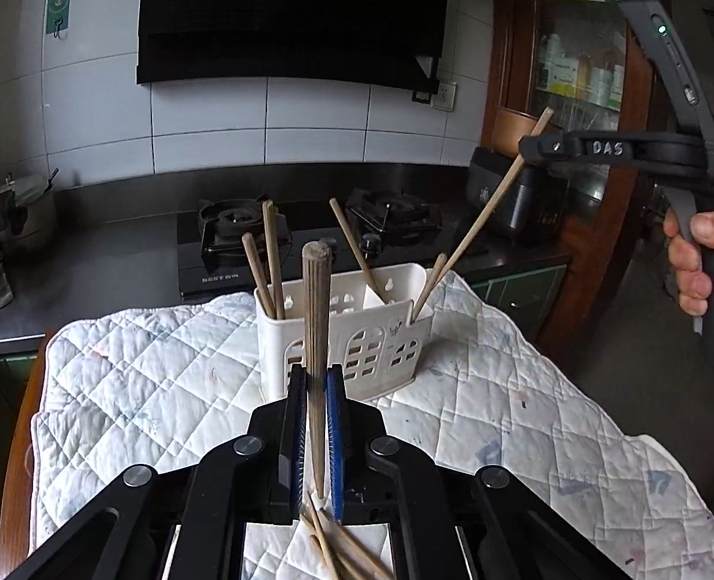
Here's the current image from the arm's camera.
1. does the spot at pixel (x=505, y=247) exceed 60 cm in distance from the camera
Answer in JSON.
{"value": true}
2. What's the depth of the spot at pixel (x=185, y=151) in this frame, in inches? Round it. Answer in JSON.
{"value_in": 34}
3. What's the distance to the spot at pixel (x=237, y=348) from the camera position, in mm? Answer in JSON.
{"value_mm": 467}
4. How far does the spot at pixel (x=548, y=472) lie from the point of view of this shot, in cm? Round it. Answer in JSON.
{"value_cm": 34}
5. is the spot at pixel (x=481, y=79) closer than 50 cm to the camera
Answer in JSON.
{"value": false}
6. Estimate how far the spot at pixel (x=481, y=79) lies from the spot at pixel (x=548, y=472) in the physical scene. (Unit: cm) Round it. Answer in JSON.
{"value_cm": 133}
